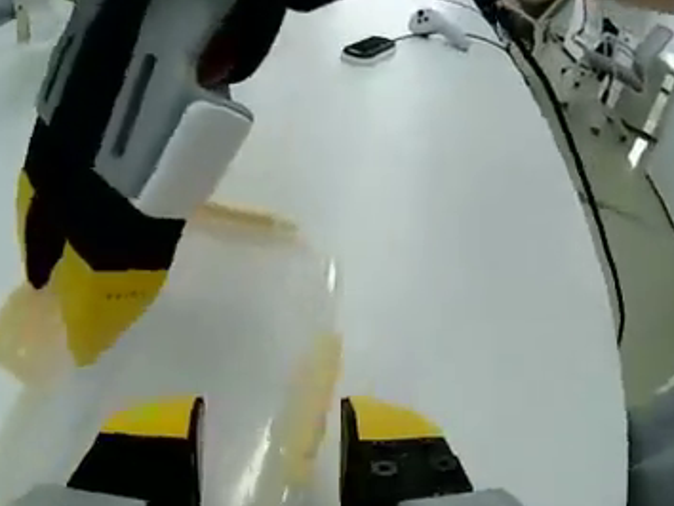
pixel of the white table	(471, 215)
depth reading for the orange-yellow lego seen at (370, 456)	no orange-yellow lego in view
